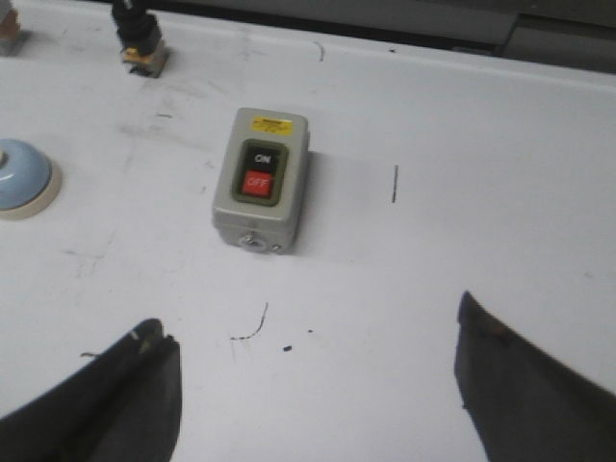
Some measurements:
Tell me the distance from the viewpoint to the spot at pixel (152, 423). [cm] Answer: 10.1 centimeters
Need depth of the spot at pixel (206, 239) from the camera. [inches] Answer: 14.3 inches
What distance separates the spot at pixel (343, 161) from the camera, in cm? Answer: 40.3 centimeters
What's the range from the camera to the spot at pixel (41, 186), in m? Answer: 0.363 meters
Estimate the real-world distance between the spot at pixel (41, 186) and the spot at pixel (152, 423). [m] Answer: 0.318 meters
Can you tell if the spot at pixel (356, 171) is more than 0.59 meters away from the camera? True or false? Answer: false
